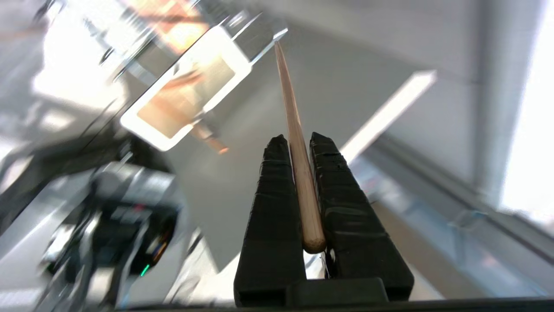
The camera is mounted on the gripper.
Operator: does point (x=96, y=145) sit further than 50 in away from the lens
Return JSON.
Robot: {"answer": false}
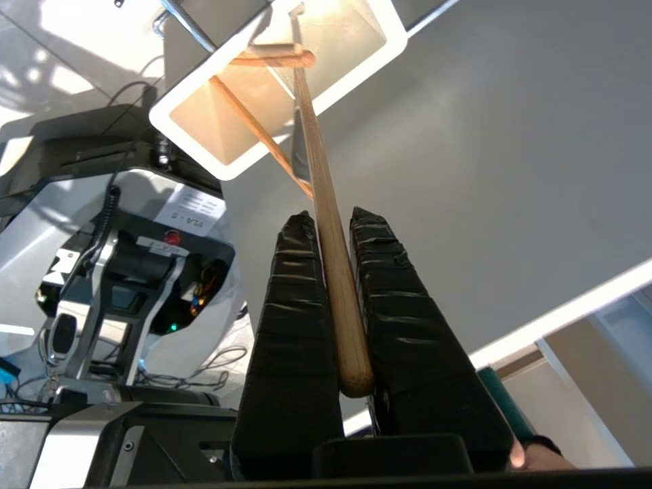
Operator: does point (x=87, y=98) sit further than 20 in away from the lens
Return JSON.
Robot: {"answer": true}
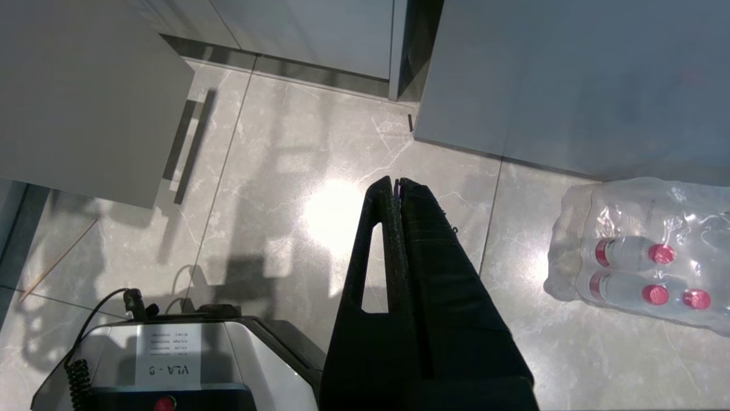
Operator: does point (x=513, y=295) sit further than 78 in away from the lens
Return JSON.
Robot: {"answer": false}
